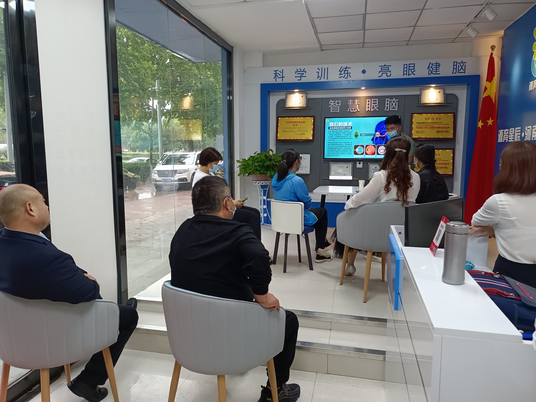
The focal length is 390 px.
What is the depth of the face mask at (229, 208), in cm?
210.0
